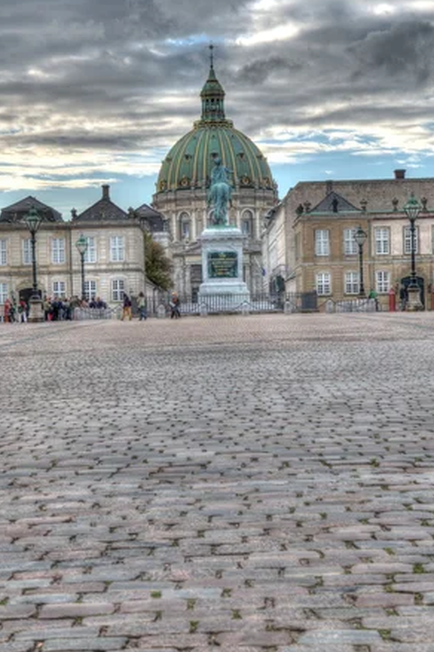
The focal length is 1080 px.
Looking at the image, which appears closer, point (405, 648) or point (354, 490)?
point (405, 648)

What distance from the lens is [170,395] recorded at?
11857 millimetres

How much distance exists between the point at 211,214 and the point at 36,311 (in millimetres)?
18133

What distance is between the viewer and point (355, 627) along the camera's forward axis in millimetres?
3839

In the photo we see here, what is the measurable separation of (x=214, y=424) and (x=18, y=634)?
18.2 ft

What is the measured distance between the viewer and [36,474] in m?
7.11

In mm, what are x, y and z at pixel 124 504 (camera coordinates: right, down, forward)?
(-528, 1013, 6093)

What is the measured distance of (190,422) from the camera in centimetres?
947

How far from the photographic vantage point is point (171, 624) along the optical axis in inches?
154

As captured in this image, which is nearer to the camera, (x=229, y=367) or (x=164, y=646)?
(x=164, y=646)

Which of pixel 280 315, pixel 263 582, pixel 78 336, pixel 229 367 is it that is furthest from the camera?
pixel 280 315

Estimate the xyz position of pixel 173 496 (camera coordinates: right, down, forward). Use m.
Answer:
(-0.26, 1.00, 6.27)

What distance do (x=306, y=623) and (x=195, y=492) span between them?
2505 mm

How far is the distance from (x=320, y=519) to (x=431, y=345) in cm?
1570

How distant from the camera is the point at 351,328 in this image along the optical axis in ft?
103

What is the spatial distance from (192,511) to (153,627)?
6.43 feet

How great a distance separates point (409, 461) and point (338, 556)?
8.41 ft

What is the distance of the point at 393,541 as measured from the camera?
5.08m

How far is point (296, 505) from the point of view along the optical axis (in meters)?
5.92

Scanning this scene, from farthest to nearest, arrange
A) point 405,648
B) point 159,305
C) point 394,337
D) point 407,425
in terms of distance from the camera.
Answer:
1. point 159,305
2. point 394,337
3. point 407,425
4. point 405,648

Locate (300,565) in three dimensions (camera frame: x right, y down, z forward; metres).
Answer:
(0.37, 1.04, 4.69)

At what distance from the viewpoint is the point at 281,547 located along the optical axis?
16.4 feet

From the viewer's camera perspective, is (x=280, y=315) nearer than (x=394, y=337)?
No
